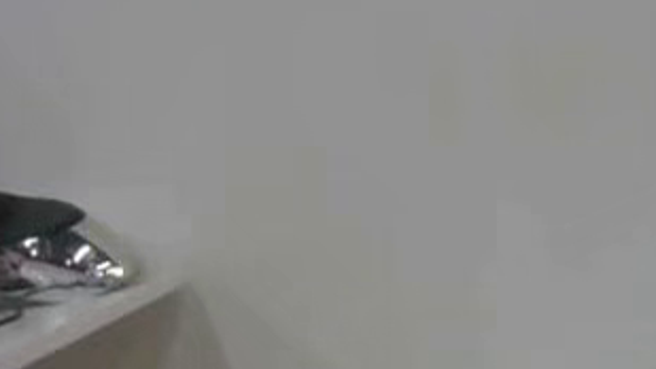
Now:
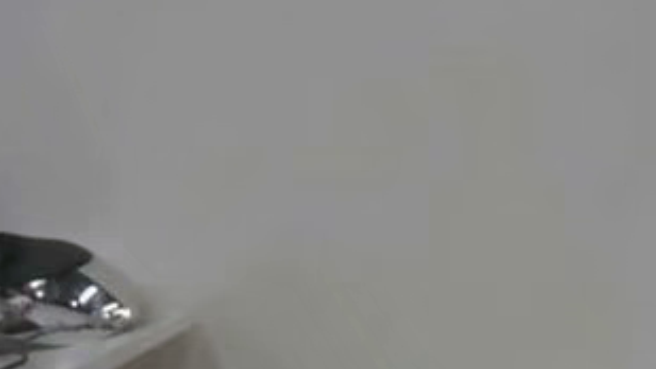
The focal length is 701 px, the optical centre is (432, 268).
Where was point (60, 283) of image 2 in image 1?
[53, 241]
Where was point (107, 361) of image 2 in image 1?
[100, 316]
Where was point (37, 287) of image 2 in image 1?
[30, 245]
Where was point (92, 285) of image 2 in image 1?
[85, 244]
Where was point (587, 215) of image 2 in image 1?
[575, 174]
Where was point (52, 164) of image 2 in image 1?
[43, 123]
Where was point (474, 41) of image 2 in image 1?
out of view
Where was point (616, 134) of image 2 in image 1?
[605, 93]
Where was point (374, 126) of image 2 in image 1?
[364, 85]
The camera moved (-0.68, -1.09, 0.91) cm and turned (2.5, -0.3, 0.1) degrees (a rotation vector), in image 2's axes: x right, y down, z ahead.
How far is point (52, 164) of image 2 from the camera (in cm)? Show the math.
Same point in image 1: (43, 123)
Lens distortion: small
Corrected for the turn = (43, 123) rotated by (-2.5, 0.3, -0.1) degrees = (51, 156)
Shift in y = 156 - 164 = -8 px, too small to triangulate
Estimated depth ≈ 74.2 cm
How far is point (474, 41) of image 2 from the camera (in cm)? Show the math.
Same point in image 1: out of view, so can't triangulate
Estimated depth ≈ 68.0 cm
